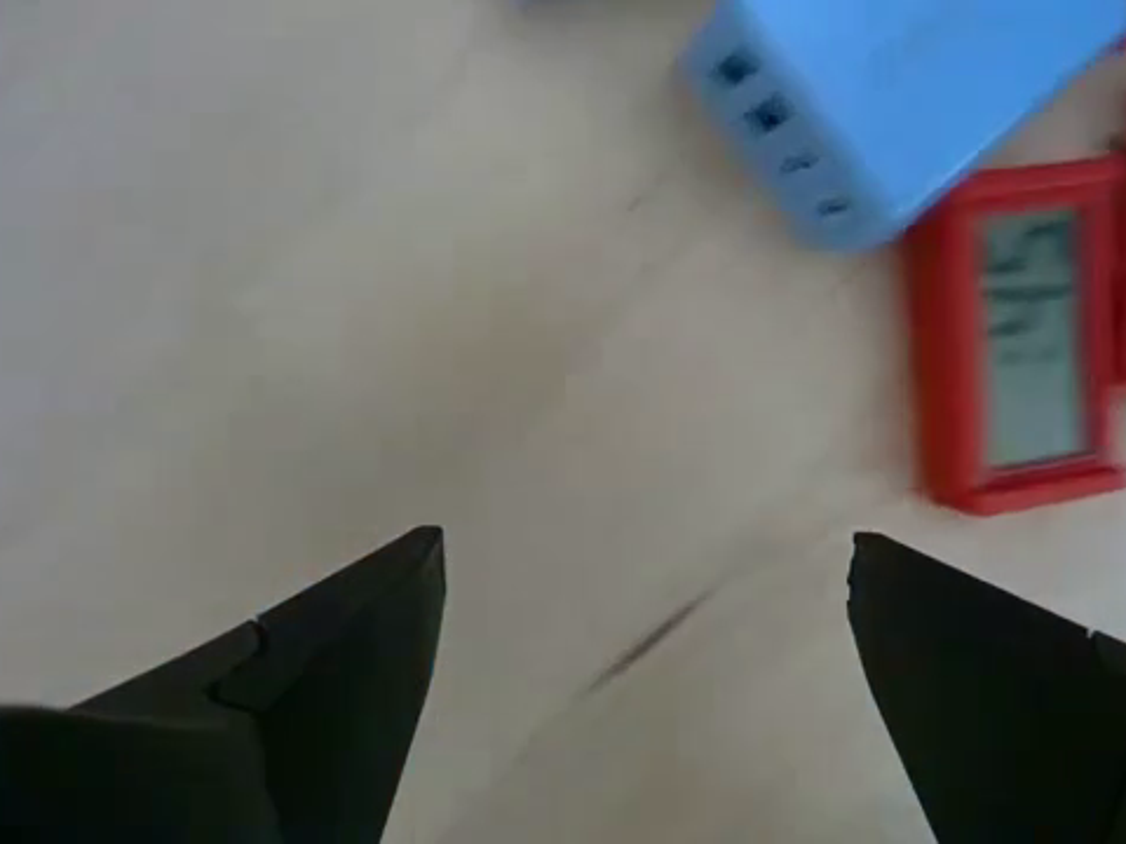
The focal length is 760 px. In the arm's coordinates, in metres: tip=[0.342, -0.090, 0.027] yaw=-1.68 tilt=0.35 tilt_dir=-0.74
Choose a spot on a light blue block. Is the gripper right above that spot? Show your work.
Light blue block: pixel (918, 94)
Where the gripper would land: (589, 519)
Gap right in the image ≈ 0.046 m
Gap up in the image ≈ 0.070 m
Image right, in the arm's axes = (cos(yaw), sin(yaw)) = (cos(-1.68), sin(-1.68)) = (-0.109, -0.994)
Image up, in the arm's axes = (-sin(yaw), cos(yaw)) = (0.994, -0.109)
Move = gap right × image right + gap up × image up = 0.046 × (-0.109, -0.994) + 0.070 × (0.994, -0.109) = (0.065, -0.053) m
Goal = tip + move = (0.342, -0.090) + (0.065, -0.053) = (0.407, -0.143) m
Length of the move = √(0.065² + (-0.053)²) = 0.084 m
Lined up (within 0.02 m)? 0.084 ≥ 0.02, so no
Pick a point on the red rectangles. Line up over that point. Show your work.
Red rectangles: pixel (1023, 329)
Where the gripper would land: (589, 519)
Gap right in the image ≈ 0.079 m
Gap up in the image ≈ 0.036 m
Image right, in the arm's axes = (cos(yaw), sin(yaw)) = (cos(-1.68), sin(-1.68)) = (-0.109, -0.994)
Image up, in the arm's axes = (-sin(yaw), cos(yaw)) = (0.994, -0.109)
Move = gap right × image right + gap up × image up = 0.079 × (-0.109, -0.994) + 0.036 × (0.994, -0.109) = (0.027, -0.082) m
Goal = tip + move = (0.342, -0.090) + (0.027, -0.082) = (0.369, -0.172) m
Length of the move = √(0.027² + (-0.082)²) = 0.086 m
Already lined up (within 0.02 m)? 0.086 ≥ 0.02, so no
